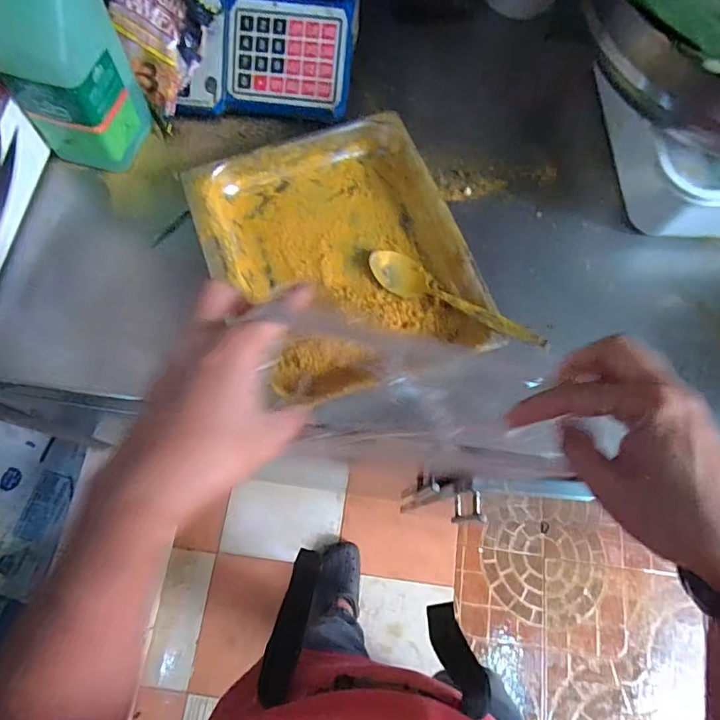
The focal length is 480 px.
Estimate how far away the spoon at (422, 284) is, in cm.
45.6
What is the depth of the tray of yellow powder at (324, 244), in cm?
47.3
